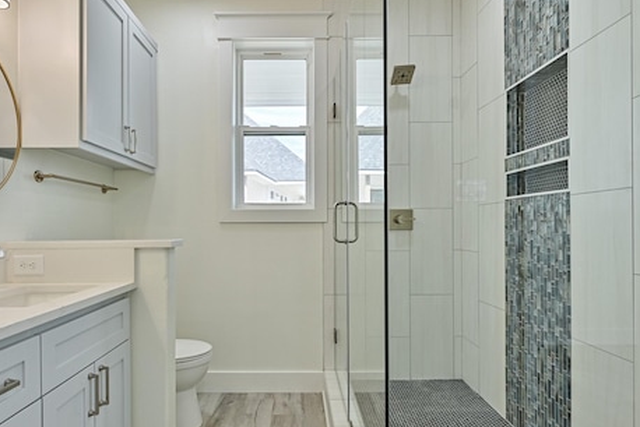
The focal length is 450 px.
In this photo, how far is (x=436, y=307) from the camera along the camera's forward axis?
88.8 inches

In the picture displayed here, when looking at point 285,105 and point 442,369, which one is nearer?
point 442,369

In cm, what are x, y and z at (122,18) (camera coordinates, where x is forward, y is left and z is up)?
(224, 102, 100)

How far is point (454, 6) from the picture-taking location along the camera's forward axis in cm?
219

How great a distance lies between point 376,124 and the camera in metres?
1.54

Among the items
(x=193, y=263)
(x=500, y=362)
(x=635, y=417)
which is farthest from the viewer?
(x=193, y=263)

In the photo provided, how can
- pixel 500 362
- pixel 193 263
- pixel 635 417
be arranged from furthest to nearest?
pixel 193 263, pixel 500 362, pixel 635 417

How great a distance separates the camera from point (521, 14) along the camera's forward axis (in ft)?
6.67

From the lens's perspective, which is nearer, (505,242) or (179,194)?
(505,242)

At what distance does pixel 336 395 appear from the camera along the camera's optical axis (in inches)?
96.4

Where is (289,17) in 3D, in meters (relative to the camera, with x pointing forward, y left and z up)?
(2.92, 0.20, 1.27)

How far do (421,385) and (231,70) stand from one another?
2.19 m

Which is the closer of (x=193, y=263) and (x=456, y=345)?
(x=456, y=345)

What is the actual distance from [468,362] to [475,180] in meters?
0.91

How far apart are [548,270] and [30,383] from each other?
1.84 metres

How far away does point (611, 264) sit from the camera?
151 centimetres

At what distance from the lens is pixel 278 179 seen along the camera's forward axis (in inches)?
120

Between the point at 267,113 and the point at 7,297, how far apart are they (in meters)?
1.99

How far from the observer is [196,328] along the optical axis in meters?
2.86

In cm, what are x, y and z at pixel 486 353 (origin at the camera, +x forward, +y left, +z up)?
(221, -81, -68)

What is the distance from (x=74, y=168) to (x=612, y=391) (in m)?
2.59

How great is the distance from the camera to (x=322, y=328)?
9.56 ft

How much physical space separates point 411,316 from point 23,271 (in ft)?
5.52
